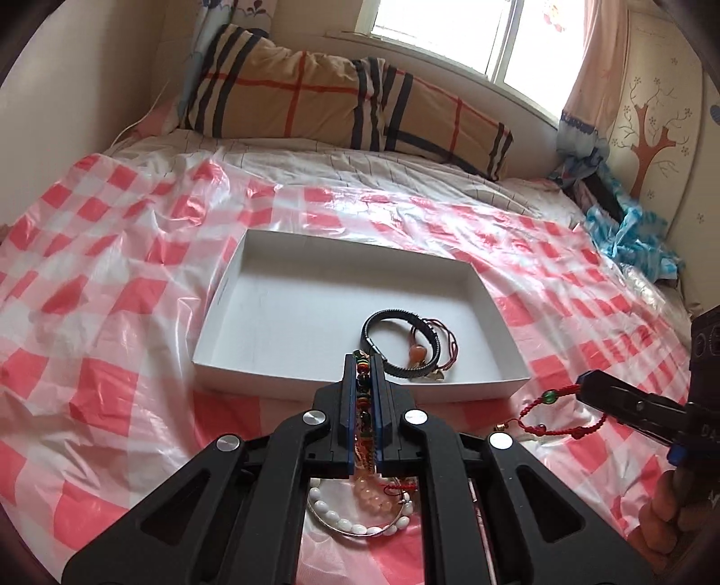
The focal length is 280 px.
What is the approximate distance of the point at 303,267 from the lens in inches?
12.39

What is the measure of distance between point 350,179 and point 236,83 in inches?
18.72

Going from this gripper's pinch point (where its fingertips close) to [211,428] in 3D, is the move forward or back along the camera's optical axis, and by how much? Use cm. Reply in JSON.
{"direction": "forward", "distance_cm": 3.1}

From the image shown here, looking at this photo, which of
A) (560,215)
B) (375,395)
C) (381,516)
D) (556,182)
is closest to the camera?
(375,395)

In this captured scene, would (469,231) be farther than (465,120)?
No

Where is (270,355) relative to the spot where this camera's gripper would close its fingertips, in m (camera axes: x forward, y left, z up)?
(0.093, 0.074, -0.018)

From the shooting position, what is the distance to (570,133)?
2.864 feet

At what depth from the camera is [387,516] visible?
13.9 centimetres

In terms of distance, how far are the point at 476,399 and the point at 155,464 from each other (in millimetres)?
268

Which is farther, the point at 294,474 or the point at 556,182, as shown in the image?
the point at 556,182

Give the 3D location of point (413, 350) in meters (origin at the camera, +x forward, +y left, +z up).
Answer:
(0.248, -0.051, -0.052)

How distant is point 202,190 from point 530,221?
80.3 centimetres

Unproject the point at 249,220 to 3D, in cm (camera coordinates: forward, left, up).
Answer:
(40.0, 16.9, 11.3)

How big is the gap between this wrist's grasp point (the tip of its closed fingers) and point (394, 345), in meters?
0.138

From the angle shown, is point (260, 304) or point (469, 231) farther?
point (469, 231)

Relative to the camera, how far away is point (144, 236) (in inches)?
10.93

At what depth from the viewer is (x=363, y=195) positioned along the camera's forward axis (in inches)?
21.59

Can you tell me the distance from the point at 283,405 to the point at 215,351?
7.6 cm

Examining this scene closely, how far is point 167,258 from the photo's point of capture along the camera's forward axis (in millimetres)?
285

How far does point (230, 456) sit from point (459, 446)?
0.207ft

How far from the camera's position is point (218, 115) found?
614 mm

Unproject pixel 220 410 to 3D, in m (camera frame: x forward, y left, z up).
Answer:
(0.175, 0.102, -0.087)

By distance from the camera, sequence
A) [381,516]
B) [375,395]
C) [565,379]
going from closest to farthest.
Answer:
1. [375,395]
2. [381,516]
3. [565,379]

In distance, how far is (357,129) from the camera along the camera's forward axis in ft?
2.449

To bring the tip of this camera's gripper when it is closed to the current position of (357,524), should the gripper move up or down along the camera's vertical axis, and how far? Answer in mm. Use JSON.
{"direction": "down", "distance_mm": 115}

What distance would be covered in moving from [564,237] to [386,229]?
61.2 centimetres

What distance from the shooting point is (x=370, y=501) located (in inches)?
5.83
